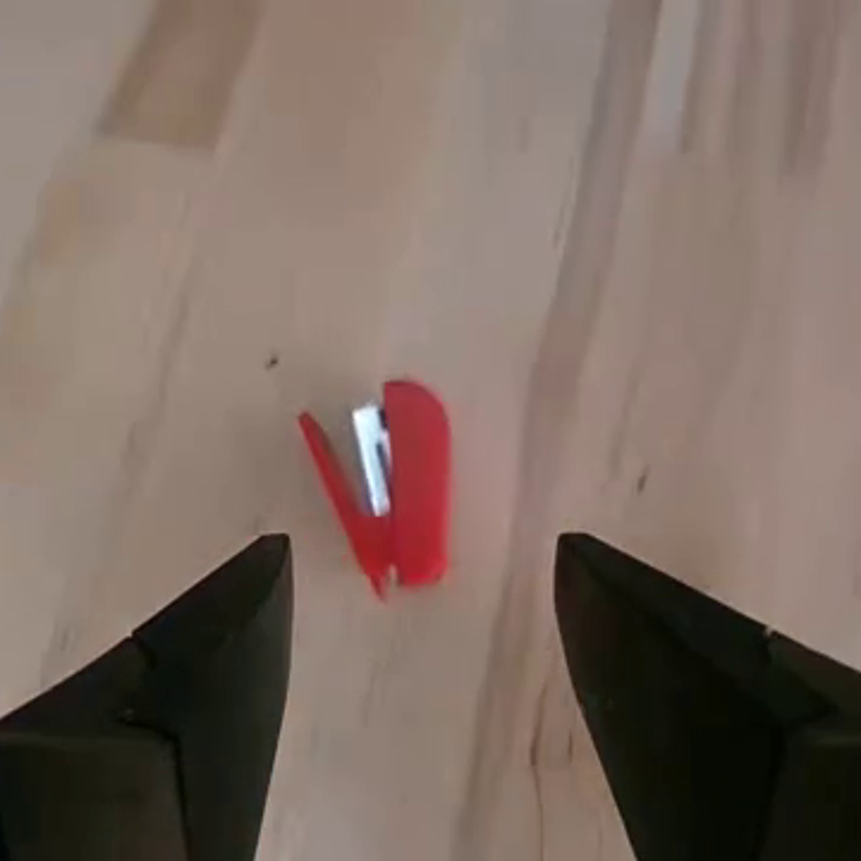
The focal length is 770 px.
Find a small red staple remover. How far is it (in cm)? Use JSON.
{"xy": [398, 534], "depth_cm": 14.9}
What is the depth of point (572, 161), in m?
0.177
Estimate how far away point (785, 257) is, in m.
0.165
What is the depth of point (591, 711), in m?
0.093
